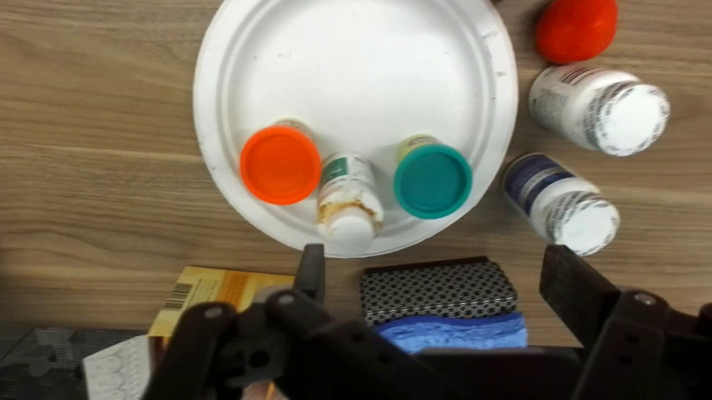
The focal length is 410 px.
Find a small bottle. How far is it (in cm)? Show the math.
Pixel: (350, 191)
Edge pixels: (317, 199), (381, 204)
Apparent size = sqrt((381 - 317)^2 + (204 - 199)^2) = 64 px
Actual size ≈ 3.9 cm
Distance = focal length * actual size / apparent size = 410 * 3.9 / 64 = 25.0 cm
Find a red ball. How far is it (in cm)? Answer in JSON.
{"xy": [578, 29], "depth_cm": 24.0}
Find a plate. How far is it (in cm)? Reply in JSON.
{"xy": [361, 66], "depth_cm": 28.3}
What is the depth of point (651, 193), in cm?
33.7
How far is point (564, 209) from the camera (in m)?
0.250
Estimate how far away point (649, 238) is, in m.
0.355
